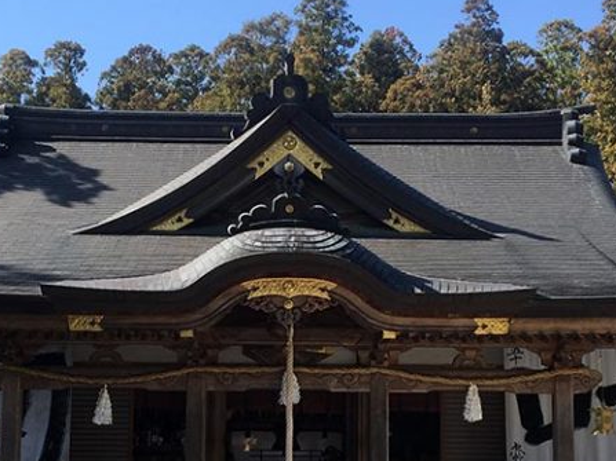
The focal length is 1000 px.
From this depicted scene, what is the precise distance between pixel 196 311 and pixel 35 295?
2.03 metres

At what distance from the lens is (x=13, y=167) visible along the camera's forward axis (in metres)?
19.2

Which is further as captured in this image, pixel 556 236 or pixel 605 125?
pixel 605 125

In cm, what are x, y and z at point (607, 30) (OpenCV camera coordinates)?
(1501, -996, 5185)

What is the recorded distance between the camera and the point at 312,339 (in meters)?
12.8

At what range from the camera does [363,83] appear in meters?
48.2

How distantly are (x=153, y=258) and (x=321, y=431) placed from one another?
16.4ft

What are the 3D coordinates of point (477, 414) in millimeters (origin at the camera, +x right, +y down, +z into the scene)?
(2137, 2328, 12534)

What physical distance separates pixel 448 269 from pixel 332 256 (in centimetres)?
305

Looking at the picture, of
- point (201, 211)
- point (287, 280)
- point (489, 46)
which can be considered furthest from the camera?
point (489, 46)

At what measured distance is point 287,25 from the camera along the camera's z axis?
64466 millimetres

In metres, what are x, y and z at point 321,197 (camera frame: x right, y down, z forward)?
(0.20, -0.49, 15.21)

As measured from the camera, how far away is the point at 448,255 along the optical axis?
14.6m

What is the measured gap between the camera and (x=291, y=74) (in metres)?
15.8

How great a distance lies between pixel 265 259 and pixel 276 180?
144 inches

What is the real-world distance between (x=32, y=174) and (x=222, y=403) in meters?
6.15

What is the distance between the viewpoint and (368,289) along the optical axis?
11716mm

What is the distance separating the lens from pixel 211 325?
12093 millimetres

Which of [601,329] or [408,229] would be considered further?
[408,229]

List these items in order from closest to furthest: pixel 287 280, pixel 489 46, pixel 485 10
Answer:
pixel 287 280 < pixel 489 46 < pixel 485 10

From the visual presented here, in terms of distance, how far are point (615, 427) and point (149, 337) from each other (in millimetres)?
6977

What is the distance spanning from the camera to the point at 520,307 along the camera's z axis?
11.9m

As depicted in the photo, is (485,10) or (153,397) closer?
(153,397)
